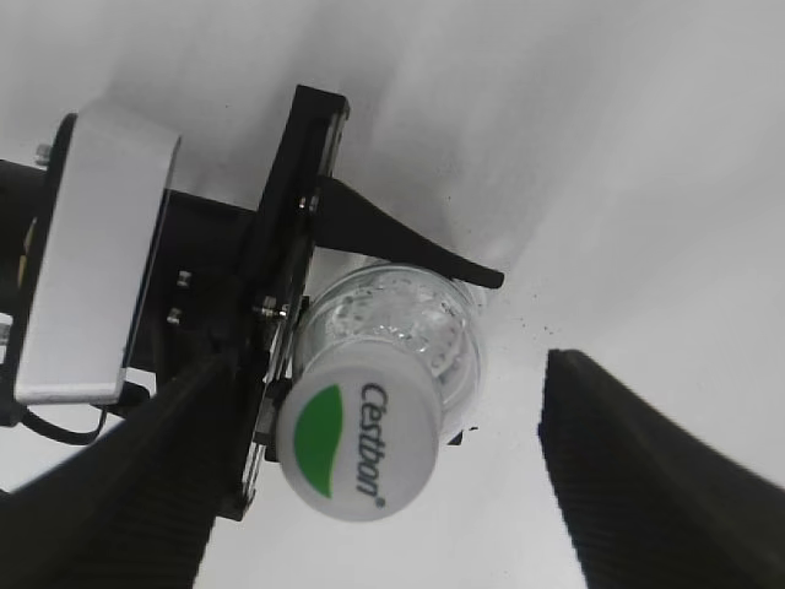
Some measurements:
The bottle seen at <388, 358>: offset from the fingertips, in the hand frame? 0.0 centimetres to the left, 1.2 centimetres up, 0.4 centimetres back
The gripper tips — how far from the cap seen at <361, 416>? 1.4 centimetres
